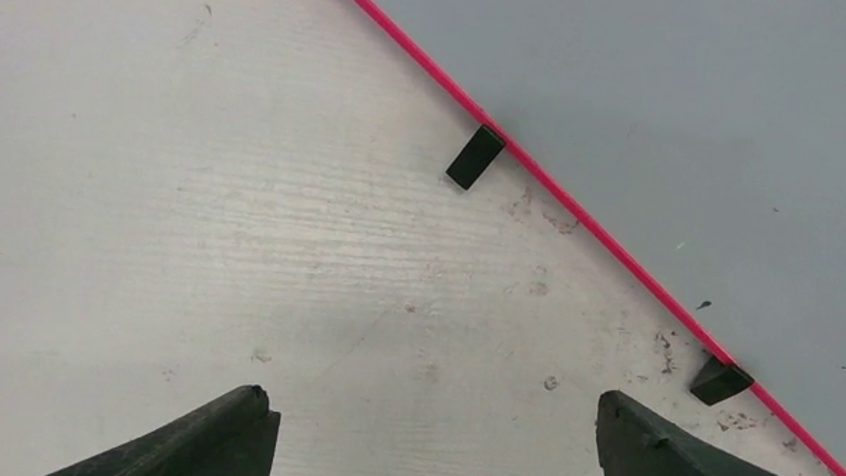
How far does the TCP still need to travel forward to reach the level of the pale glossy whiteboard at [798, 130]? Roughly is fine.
approx. 0.20 m
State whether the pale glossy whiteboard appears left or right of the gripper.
right
